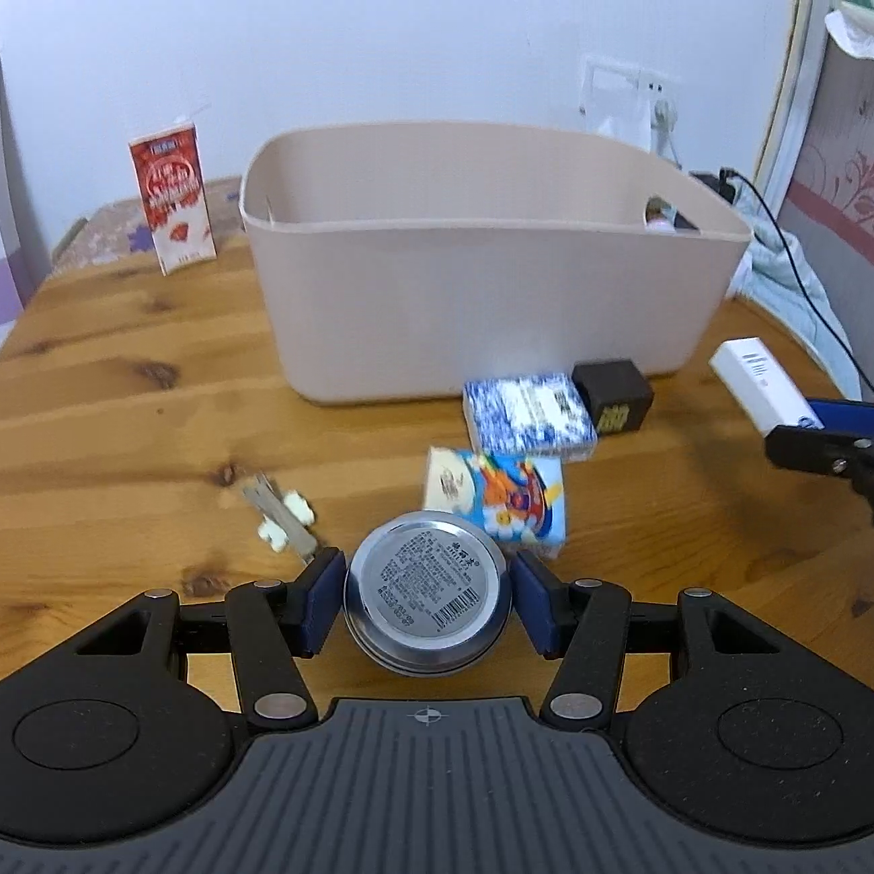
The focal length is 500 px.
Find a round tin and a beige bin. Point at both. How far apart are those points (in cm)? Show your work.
Round tin: pixel (428, 596), depth ≈ 13.3 cm
Beige bin: pixel (424, 259), depth ≈ 20.2 cm
Gap in the image plane ≈ 11.9 cm
Depth gap = 20.2 - 13.3 = 6.9 cm
Straight-line distance = √(gap in the image plane² + depth gap²) = √(11.9² + 6.9²) = 13.8 cm
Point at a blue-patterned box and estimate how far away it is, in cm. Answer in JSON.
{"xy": [522, 414], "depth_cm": 25.5}
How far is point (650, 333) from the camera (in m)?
0.265
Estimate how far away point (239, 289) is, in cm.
36.4
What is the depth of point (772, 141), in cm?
60.2
